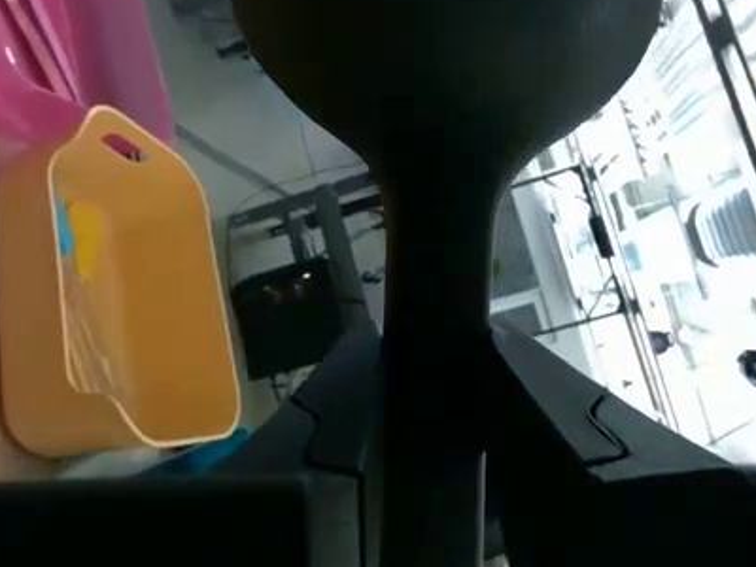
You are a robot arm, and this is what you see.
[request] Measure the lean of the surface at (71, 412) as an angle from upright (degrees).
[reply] 11
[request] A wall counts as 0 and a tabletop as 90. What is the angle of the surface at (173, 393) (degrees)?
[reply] 7
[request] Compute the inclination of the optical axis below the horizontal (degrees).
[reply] 9
